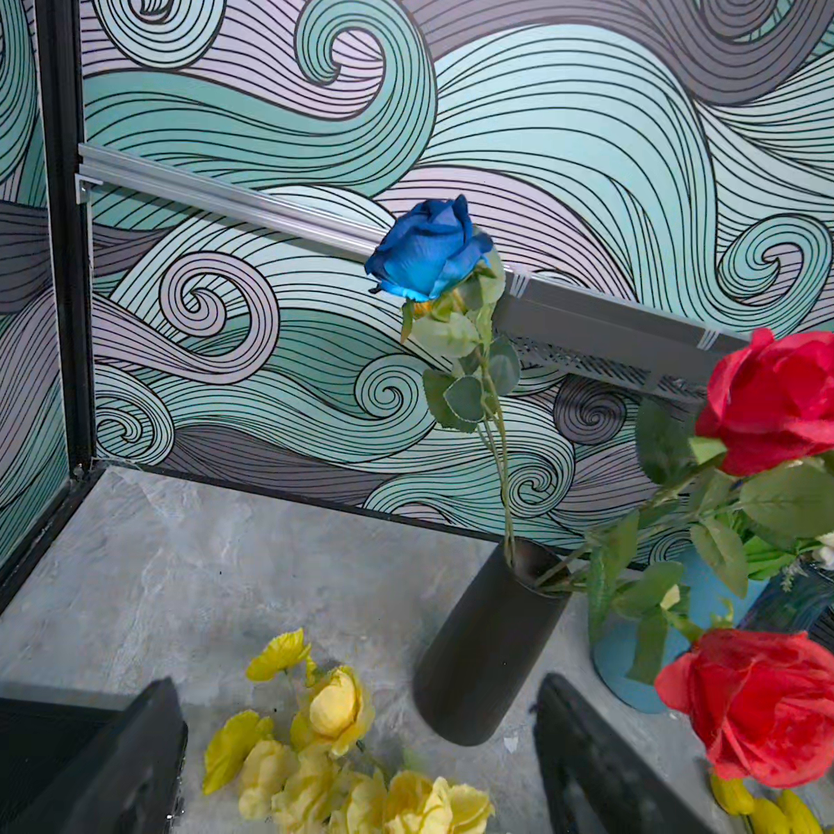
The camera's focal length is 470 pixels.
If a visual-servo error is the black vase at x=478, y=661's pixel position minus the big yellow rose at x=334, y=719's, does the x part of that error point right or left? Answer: right
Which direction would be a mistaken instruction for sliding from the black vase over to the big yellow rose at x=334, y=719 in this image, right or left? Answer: right
